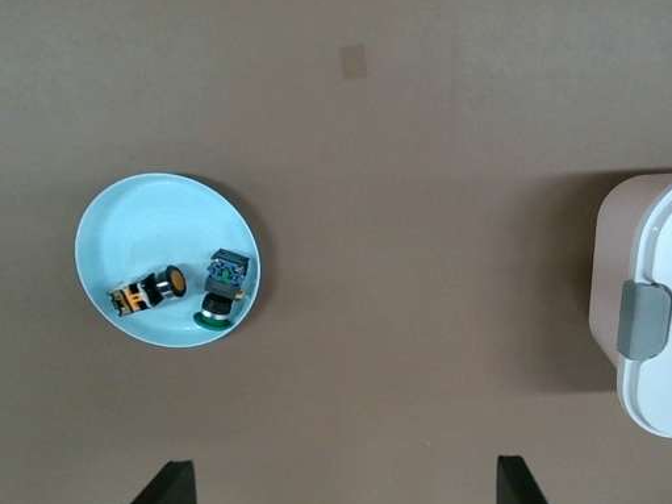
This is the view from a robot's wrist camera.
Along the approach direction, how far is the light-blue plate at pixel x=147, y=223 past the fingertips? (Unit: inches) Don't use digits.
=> Fourteen inches
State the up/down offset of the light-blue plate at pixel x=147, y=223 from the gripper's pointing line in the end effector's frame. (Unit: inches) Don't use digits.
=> Up by three inches
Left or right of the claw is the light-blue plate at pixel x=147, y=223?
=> Left
